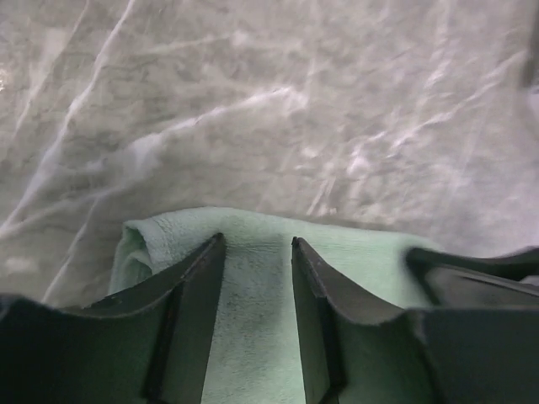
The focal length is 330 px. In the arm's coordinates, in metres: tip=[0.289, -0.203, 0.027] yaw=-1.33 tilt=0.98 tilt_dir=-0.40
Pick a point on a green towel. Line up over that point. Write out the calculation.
Green towel: at (255, 365)
Spot straight below the gripper: (240, 238)
Gap right in the picture ≈ 0.010 m
Gap up in the picture ≈ -0.072 m
Picture right, in the arm's axes = (cos(yaw), sin(yaw)) = (cos(-1.33), sin(-1.33)) = (0.238, -0.971)
Picture up, in the arm's axes = (-sin(yaw), cos(yaw)) = (0.971, 0.238)
Move = gap right × picture right + gap up × picture up = 0.010 × (0.238, -0.971) + (-0.072) × (0.971, 0.238) = (-0.068, -0.027) m
Target = tip + move = (0.289, -0.203) + (-0.068, -0.027) = (0.221, -0.230) m
Distance to move = √((-0.068)² + (-0.027)²) = 0.073 m
Lined up already (within 0.02 m)? 0.073 ≥ 0.02, so no
